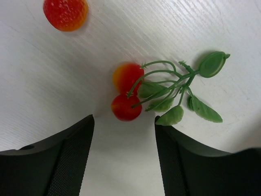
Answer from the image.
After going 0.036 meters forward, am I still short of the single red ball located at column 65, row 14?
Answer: no
